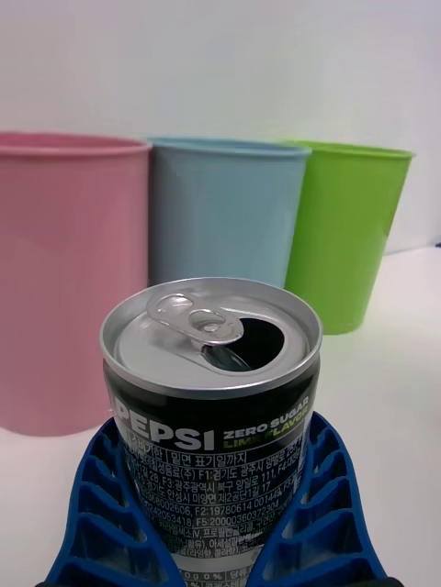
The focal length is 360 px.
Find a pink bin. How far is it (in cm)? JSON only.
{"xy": [73, 231], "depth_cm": 22.9}
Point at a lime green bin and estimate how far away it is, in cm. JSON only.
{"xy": [346, 211], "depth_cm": 39.1}
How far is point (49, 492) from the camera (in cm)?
25.3
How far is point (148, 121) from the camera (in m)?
0.39
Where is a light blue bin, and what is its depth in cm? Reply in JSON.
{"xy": [201, 206], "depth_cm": 29.8}
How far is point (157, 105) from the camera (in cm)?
39.0
